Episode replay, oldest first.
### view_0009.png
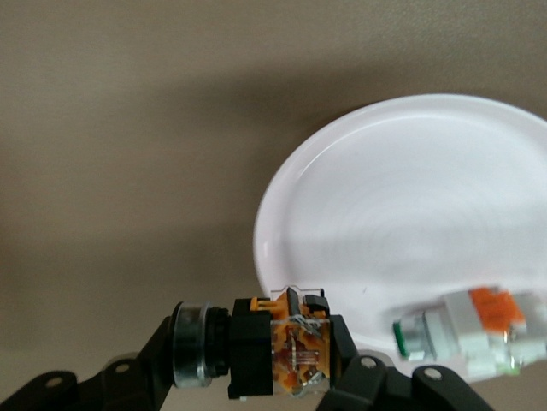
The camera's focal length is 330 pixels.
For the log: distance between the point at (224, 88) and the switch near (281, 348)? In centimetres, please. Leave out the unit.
14.1
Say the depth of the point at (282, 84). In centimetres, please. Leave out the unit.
18.2
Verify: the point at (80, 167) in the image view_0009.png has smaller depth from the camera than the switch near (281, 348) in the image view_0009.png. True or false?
False
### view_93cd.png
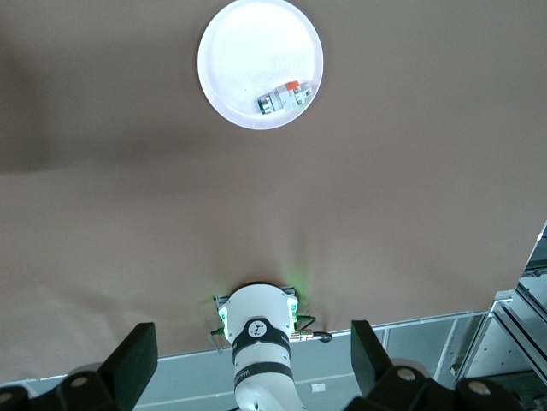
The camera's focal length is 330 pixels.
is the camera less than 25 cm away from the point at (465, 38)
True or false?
False
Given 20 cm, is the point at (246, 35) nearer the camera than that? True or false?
False
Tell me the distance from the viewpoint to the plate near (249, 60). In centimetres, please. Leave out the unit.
49.0
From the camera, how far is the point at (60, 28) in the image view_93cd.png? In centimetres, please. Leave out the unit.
44.5
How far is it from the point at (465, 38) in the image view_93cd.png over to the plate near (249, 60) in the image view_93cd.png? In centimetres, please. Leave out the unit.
33.4
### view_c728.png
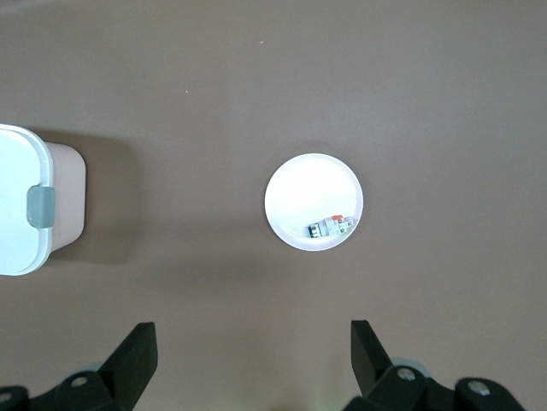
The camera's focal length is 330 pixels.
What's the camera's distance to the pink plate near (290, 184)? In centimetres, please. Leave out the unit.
63.8
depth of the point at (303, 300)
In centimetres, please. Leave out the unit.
66.6
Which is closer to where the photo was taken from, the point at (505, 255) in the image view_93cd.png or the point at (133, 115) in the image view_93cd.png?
point at (133, 115) in the image view_93cd.png
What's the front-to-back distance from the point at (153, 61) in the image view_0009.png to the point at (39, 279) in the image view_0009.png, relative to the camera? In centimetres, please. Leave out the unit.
10.6
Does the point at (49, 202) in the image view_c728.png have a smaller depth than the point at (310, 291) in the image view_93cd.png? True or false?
True
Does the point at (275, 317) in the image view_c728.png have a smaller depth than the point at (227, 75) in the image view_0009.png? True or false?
False
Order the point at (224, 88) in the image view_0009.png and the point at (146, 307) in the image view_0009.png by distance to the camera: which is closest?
point at (224, 88) in the image view_0009.png
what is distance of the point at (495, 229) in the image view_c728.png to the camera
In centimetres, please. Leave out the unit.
62.8
